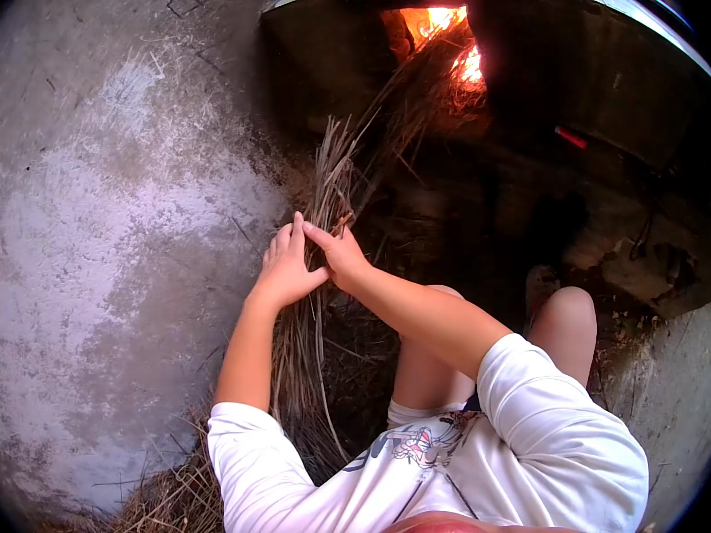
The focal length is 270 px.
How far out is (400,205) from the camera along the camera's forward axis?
2.958ft

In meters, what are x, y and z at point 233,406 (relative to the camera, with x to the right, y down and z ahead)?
(-0.156, 0.185, 0.295)

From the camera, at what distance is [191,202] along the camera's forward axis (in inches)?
22.00

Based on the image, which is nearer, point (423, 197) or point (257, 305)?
point (257, 305)

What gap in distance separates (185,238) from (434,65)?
0.745 meters

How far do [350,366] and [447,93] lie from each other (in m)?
0.839

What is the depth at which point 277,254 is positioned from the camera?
385 millimetres

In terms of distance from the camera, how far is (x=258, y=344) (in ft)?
1.093

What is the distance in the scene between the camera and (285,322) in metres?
0.434

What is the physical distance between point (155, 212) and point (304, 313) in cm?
42.9

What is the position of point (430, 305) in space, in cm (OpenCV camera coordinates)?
(9.2, 4.8, 32.4)

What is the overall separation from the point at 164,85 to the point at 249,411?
24.90 inches

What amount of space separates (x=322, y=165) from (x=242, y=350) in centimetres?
29.6

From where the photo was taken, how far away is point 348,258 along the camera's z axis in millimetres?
379

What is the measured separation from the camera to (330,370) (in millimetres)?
889

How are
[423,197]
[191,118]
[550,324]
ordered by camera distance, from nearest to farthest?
[550,324], [191,118], [423,197]

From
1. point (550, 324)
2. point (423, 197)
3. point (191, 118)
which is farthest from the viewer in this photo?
point (423, 197)

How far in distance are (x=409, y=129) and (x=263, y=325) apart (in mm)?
488

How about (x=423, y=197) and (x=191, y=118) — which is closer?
(x=191, y=118)

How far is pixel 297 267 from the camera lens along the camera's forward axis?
0.373 m

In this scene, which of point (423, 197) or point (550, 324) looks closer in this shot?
point (550, 324)

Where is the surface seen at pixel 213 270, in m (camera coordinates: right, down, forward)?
(-0.398, 0.013, 0.692)

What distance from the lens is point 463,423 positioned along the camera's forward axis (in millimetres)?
311
